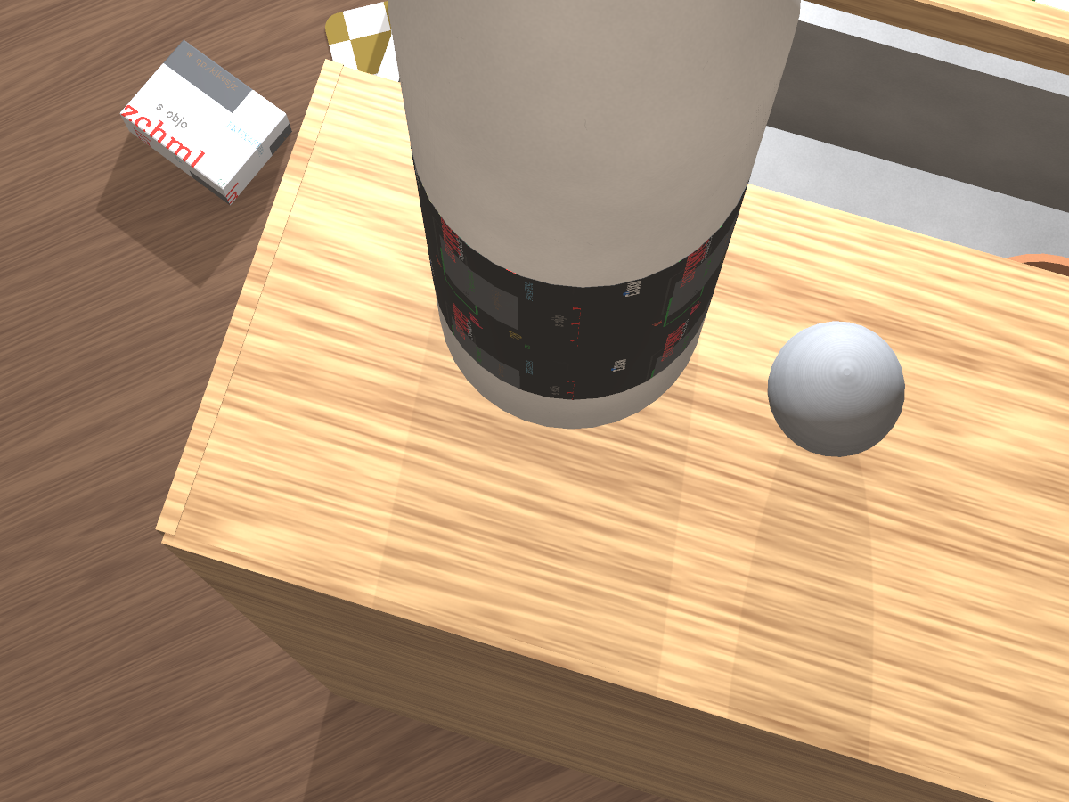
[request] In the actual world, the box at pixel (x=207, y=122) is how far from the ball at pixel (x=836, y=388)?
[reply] 70.7 cm.
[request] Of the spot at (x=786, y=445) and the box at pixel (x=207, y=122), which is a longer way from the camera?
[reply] The box at pixel (x=207, y=122).
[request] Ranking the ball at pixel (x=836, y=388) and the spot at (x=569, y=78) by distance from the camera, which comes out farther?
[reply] The ball at pixel (x=836, y=388).
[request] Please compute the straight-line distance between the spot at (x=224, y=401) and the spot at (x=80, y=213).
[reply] 63.5 cm.
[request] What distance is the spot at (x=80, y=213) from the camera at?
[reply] 121.1 cm.
